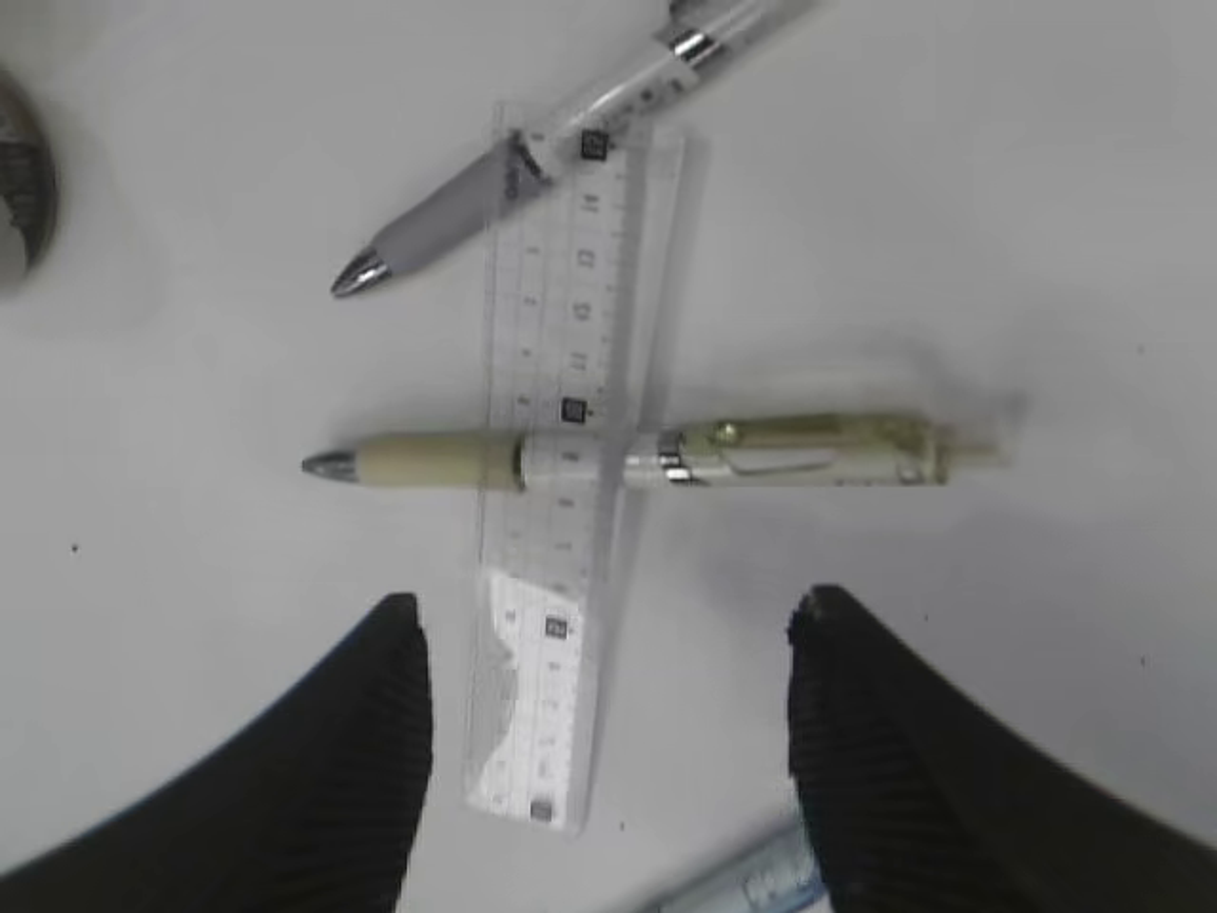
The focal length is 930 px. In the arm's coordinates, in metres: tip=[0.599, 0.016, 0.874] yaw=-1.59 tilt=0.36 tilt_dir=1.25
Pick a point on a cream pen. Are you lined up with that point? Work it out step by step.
Cream pen: pixel (649, 457)
Where the gripper would land: (718, 439)
Offset right in the image ≈ -0.015 m
Offset up in the image ≈ -0.007 m
Image right, in the arm's axes = (cos(yaw), sin(yaw)) = (cos(-1.59), sin(-1.59)) = (-0.019, -1.000)
Image up, in the arm's axes = (-sin(yaw), cos(yaw)) = (1.000, -0.019)
Move = offset right * image right + offset up * image up = -0.015 * (-0.019, -1.000) + (-0.007) * (1.000, -0.019) = (-0.007, 0.015) m
New position = tip + move = (0.599, 0.016) + (-0.007, 0.015) = (0.592, 0.031) m
Length of the move = sqrt((-0.007)^2 + 0.015^2) = 0.017 m
Lined up (within 0.02 m)? 0.017 < 0.02, so yes
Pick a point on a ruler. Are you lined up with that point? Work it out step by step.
Ruler: pixel (563, 573)
Where the gripper would land: (718, 439)
Offset right in the image ≈ -0.033 m
Offset up in the image ≈ -0.036 m
Image right, in the arm's axes = (cos(yaw), sin(yaw)) = (cos(-1.59), sin(-1.59)) = (-0.019, -1.000)
Image up, in the arm's axes = (-sin(yaw), cos(yaw)) = (1.000, -0.019)
Move = offset right * image right + offset up * image up = -0.033 * (-0.019, -1.000) + (-0.036) * (1.000, -0.019) = (-0.035, 0.034) m
New position = tip + move = (0.599, 0.016) + (-0.035, 0.034) = (0.564, 0.050) m
Length of the move = sqrt((-0.035)^2 + 0.034^2) = 0.049 m
Lined up (within 0.02 m)? 0.049 >= 0.02, so no
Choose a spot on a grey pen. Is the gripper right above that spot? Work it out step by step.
Grey pen: pixel (552, 155)
Where the gripper would land: (718, 439)
Offset right in the image ≈ -0.038 m
Offset up in the image ≈ 0.053 m
Image right, in the arm's axes = (cos(yaw), sin(yaw)) = (cos(-1.59), sin(-1.59)) = (-0.019, -1.000)
Image up, in the arm's axes = (-sin(yaw), cos(yaw)) = (1.000, -0.019)
Move = offset right * image right + offset up * image up = -0.038 * (-0.019, -1.000) + 0.053 * (1.000, -0.019) = (0.054, 0.037) m
New position = tip + move = (0.599, 0.016) + (0.054, 0.037) = (0.653, 0.053) m
Length of the move = sqrt(0.054^2 + 0.037^2) = 0.065 m
Lined up (within 0.02 m)? 0.065 >= 0.02, so no
